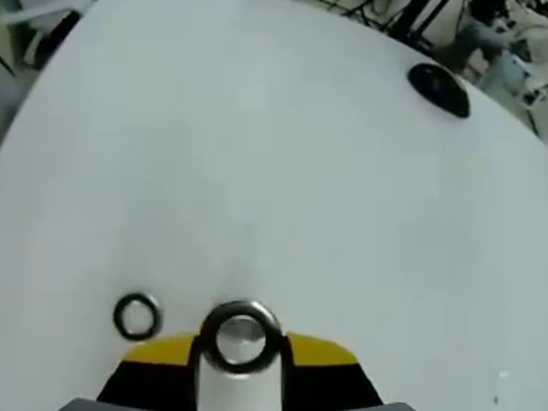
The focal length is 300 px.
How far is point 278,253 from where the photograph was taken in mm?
219

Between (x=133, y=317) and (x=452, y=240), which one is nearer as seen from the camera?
(x=133, y=317)

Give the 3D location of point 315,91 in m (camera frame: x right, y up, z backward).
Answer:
(0.044, 0.113, -0.282)

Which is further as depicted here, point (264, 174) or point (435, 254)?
point (435, 254)

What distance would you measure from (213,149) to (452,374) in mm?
317

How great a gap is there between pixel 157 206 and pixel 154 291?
61 mm

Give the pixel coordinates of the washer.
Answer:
(237,336)

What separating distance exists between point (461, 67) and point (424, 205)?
1.65 metres

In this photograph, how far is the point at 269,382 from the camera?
187 mm

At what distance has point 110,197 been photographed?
0.20 meters

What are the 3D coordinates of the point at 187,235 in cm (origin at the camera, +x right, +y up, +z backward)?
(-6.1, -2.1, -20.5)

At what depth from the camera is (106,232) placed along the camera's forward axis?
189 mm

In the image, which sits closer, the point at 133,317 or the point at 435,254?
the point at 133,317

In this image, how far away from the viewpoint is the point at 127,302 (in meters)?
0.18

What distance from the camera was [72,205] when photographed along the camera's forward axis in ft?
0.61

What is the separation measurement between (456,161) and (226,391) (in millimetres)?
340

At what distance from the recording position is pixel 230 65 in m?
0.27

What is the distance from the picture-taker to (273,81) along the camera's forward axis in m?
0.27
